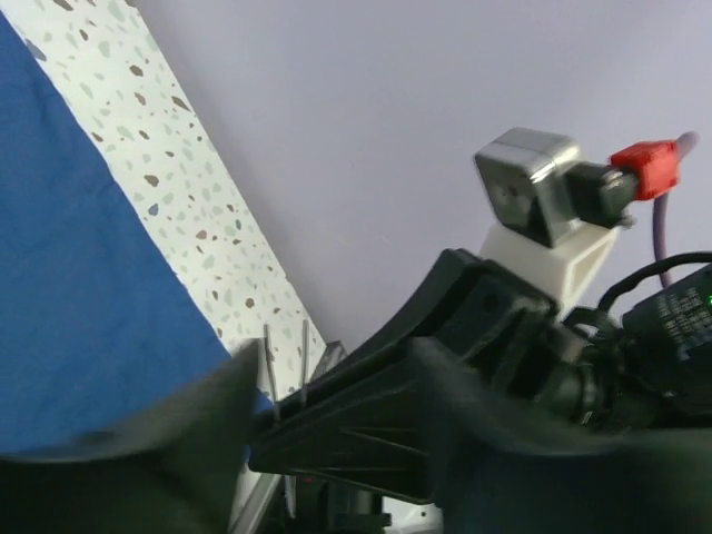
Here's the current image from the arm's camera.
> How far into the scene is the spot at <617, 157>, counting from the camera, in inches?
6.3
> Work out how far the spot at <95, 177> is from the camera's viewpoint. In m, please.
0.430
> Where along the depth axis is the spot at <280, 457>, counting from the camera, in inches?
6.9
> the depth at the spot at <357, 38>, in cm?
56.0
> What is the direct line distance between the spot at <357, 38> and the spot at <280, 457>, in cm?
54.0
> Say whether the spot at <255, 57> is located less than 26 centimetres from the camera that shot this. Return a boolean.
false
